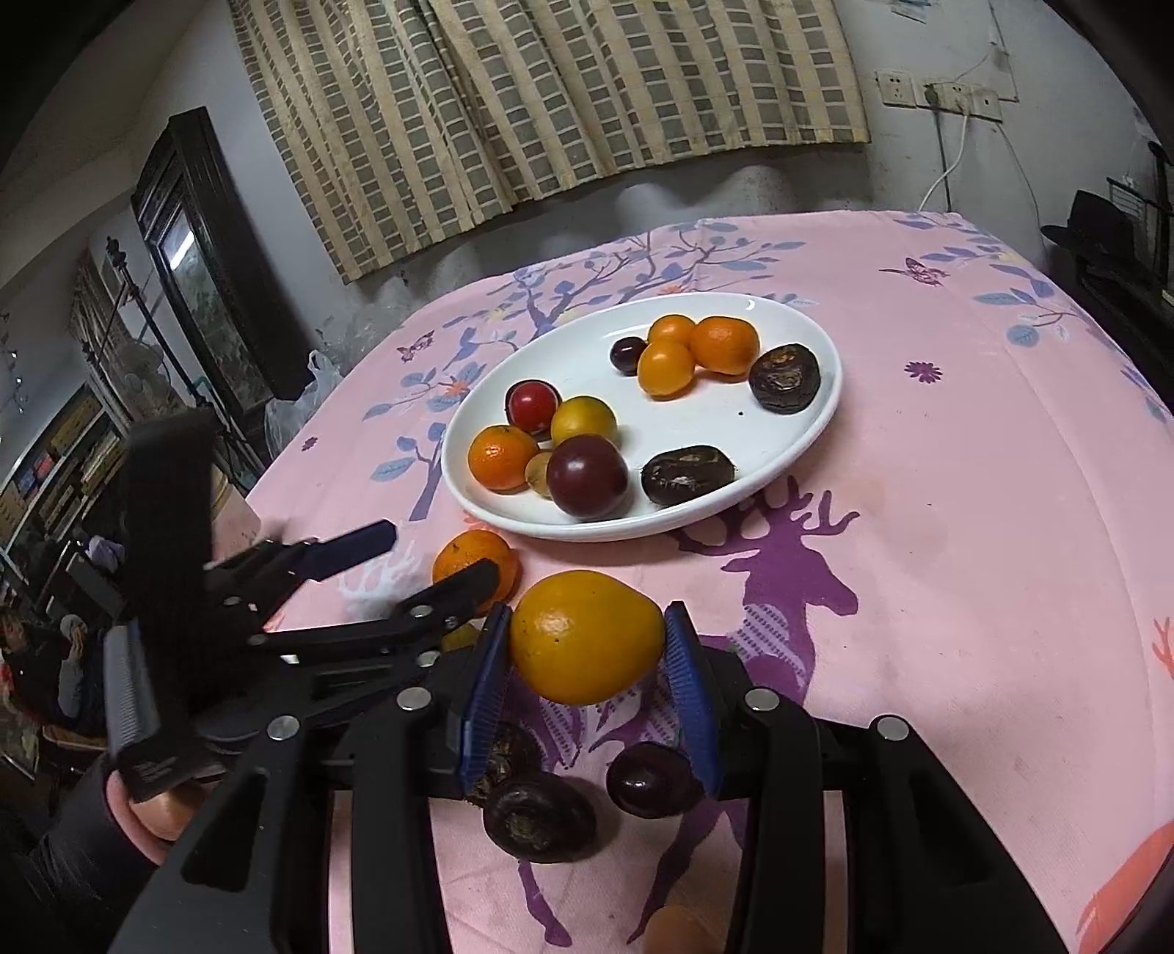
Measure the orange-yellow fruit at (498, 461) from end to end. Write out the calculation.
Physical span ~ 4.0 cm
Edges: (487, 488), (513, 426)
Span in pixels = sqrt((513 - 487)**2 + (488 - 426)**2) = 67 px
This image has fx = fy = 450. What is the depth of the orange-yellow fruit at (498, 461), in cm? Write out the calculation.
Depth = focal length * physical span / span in pixels = 450 * 4.0 / 67 = 26.9 cm
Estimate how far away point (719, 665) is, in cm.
8.9
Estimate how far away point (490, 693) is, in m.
0.087
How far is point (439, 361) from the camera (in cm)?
49.3
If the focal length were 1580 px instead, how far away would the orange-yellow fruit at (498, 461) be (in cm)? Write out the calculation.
Depth = focal length * physical span / span in pixels = 1580 * 4.0 / 67 = 94.3 cm
